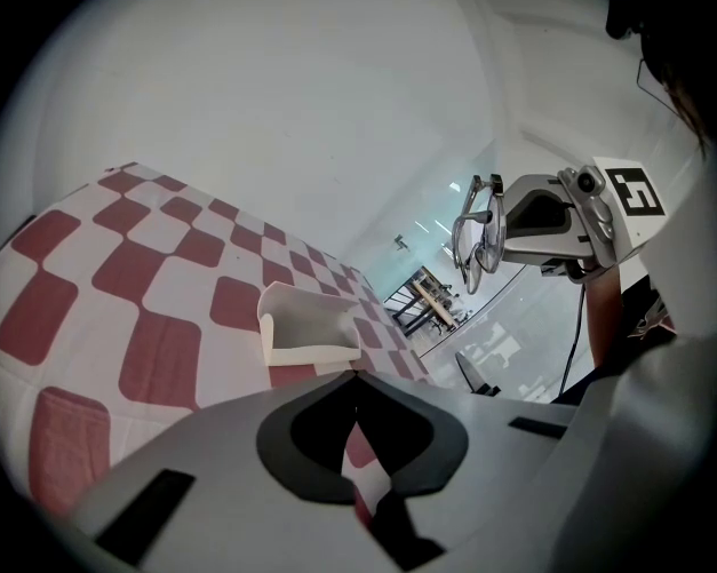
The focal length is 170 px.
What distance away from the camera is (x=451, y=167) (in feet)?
4.016

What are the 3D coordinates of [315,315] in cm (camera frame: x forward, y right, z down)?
(26.5, -6.8, 4.5)

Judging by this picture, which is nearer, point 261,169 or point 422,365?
point 422,365

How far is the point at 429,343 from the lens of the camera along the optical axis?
9.370 ft

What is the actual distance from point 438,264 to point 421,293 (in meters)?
0.792

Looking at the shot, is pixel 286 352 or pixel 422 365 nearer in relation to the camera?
pixel 286 352

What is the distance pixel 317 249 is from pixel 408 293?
3087 mm

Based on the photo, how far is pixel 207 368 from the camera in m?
0.118

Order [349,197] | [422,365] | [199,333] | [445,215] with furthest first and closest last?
[445,215]
[349,197]
[422,365]
[199,333]

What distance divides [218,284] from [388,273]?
1.795m

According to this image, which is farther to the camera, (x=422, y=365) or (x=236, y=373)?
(x=422, y=365)

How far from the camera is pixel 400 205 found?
1.325 meters

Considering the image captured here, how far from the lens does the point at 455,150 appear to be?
1.104m

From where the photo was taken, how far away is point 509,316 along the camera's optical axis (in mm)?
1528

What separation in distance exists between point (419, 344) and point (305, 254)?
294.7 cm

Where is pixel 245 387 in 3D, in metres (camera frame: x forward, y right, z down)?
(0.133, -0.108, 0.097)

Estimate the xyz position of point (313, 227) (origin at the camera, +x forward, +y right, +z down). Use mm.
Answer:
(1128, -305, -410)

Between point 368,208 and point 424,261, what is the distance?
3.866 ft

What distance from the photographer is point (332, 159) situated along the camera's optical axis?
84.8 cm

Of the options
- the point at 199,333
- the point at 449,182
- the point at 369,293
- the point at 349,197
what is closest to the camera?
the point at 199,333

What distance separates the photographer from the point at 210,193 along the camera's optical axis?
25.55 inches

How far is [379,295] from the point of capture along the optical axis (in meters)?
2.145

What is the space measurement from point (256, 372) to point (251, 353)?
0.022m
